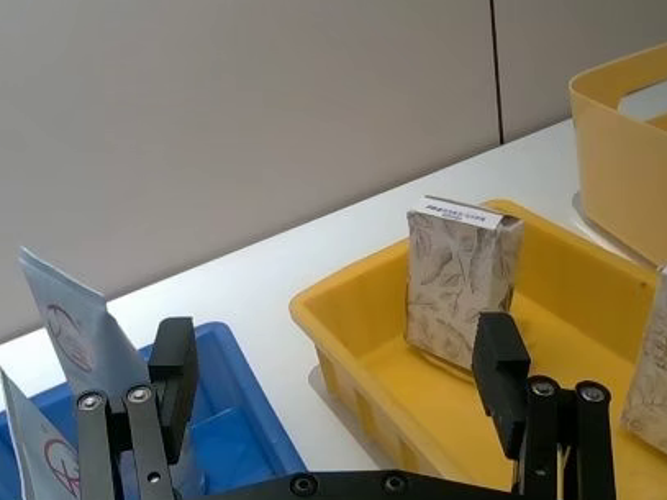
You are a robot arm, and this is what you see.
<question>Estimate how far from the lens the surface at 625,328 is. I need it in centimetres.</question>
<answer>About 41.1 cm.</answer>
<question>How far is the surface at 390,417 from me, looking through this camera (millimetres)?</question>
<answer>About 327 mm.</answer>
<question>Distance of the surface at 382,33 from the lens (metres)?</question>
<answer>About 0.587 m.</answer>
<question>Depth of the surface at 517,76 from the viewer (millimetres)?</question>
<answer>About 693 mm.</answer>
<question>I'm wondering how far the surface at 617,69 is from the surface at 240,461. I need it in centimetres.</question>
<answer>About 42.9 cm.</answer>
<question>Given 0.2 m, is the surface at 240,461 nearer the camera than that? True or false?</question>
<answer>False.</answer>
